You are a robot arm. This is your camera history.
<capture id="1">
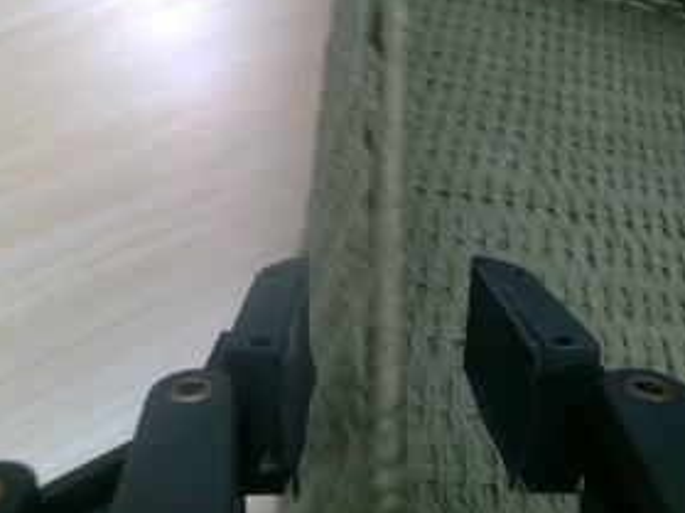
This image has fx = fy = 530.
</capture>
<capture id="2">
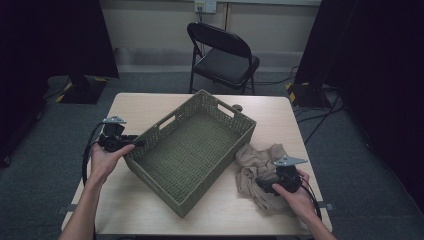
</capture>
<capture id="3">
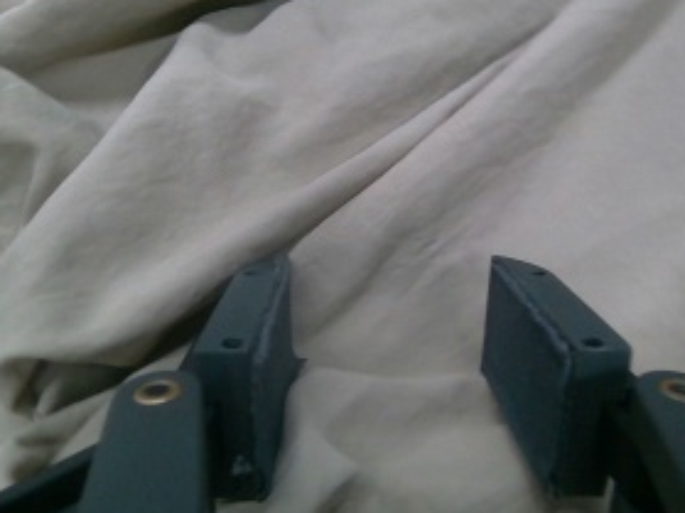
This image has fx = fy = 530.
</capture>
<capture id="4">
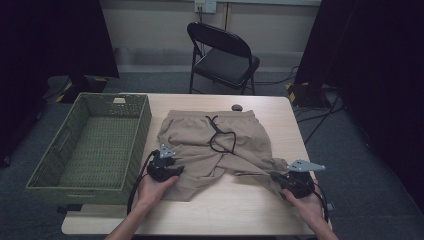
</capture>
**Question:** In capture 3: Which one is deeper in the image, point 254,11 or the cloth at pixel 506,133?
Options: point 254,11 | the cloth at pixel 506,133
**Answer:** point 254,11

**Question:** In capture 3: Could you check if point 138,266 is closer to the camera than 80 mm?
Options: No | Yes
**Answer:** No

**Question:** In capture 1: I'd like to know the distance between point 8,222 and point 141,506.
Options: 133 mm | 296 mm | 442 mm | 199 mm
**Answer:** 199 mm

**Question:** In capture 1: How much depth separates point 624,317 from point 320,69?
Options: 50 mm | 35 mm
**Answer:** 50 mm

